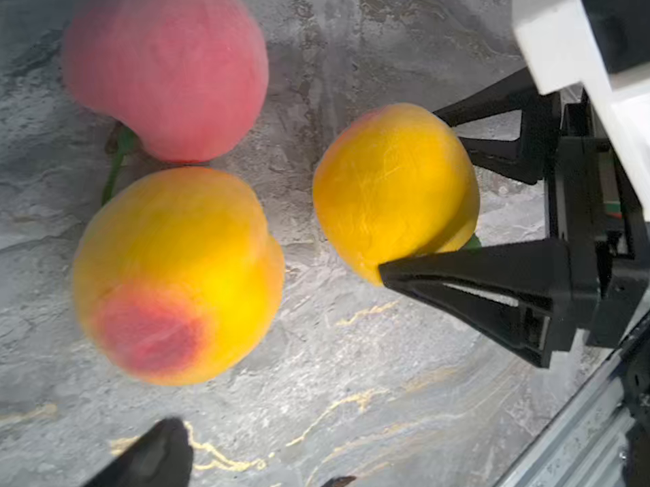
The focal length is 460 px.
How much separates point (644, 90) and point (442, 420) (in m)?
0.247

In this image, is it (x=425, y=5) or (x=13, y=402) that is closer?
(x=13, y=402)

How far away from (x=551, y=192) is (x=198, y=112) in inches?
6.03

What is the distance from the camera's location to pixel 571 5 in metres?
0.115

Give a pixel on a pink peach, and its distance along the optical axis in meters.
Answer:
(163, 66), 0.174 meters

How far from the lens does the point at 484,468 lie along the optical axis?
1.076ft

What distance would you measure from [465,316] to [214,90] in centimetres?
14.0

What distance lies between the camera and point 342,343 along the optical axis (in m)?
0.281

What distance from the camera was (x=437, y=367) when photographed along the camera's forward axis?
1.014ft

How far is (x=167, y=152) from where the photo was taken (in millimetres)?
201

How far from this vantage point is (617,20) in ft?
0.375

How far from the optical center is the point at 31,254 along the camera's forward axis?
0.224 m

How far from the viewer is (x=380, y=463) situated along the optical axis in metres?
0.294

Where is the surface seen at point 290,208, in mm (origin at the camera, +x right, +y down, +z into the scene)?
(-17, -20, 265)

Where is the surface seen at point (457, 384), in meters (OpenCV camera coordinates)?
(0.093, 0.090, 0.316)

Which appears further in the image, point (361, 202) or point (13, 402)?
point (13, 402)

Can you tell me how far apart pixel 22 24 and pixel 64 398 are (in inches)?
6.01

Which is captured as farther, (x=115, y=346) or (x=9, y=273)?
(x=9, y=273)
